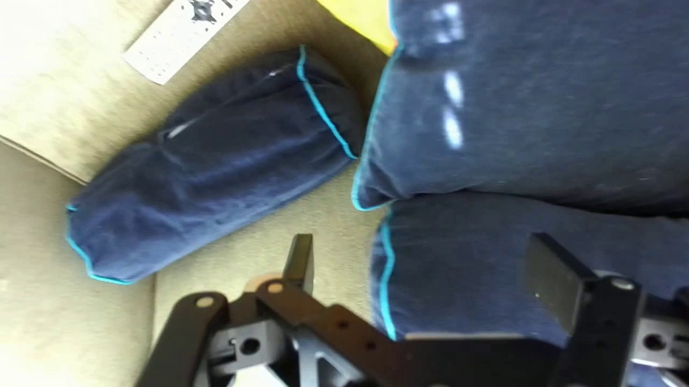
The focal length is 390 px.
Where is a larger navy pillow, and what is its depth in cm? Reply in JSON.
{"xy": [539, 107], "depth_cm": 24.2}
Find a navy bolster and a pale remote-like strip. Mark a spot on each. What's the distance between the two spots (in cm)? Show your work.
Navy bolster: pixel (215, 166), depth: about 48.1 cm
Pale remote-like strip: pixel (183, 38), depth: about 47.6 cm
Gap in the image plane: about 15.9 cm
Depth gap = 48.1 - 47.6 = 0.5 cm
Total distance = sqrt(gap in the image plane^2 + depth gap^2) = sqrt(15.9^2 + 0.5^2) = 15.9 cm
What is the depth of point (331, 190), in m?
0.532
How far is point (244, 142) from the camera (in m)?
0.471
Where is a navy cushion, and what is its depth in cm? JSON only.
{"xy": [457, 268], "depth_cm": 30.0}
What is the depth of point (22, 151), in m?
0.556
